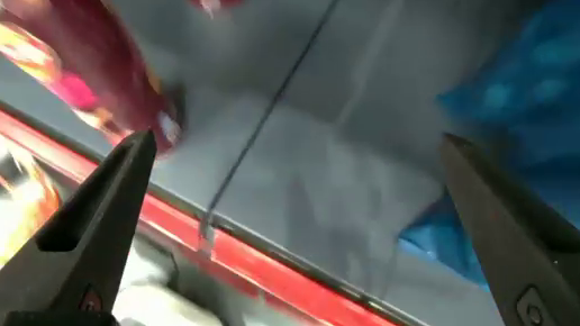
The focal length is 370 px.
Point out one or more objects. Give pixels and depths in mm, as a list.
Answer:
- can [107,52]: 204 mm

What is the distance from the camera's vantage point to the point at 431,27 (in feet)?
1.219

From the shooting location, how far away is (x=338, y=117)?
1.106 ft

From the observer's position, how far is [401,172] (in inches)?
12.55

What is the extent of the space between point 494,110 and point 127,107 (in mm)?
266

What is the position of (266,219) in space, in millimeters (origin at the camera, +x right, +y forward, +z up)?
(-20, 304, -47)

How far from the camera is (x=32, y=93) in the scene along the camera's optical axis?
34.0 centimetres

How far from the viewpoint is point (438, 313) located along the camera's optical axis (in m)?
0.280

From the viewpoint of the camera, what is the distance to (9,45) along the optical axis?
6.67 inches

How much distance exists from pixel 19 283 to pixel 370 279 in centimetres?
25.5

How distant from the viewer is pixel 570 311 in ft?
0.238

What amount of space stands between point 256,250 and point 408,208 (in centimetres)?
12.9

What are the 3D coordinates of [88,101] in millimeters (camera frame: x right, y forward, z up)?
(-126, 222, 38)

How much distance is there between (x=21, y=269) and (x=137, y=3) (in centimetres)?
37.5

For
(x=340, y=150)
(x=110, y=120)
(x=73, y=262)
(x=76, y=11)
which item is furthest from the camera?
(x=340, y=150)

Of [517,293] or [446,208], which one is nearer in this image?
[517,293]

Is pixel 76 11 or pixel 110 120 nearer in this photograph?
pixel 76 11

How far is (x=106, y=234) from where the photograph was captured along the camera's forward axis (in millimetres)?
89
